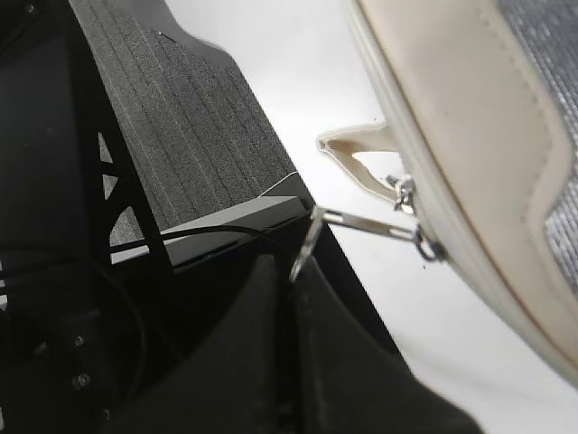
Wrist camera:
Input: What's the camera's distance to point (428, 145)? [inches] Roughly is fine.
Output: 5 in
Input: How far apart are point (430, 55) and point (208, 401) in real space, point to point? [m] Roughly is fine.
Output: 0.10 m
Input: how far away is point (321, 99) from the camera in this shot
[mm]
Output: 282 mm
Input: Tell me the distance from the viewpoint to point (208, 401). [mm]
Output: 61 mm
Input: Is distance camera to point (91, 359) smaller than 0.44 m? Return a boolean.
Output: true
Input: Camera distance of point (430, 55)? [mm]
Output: 120 mm
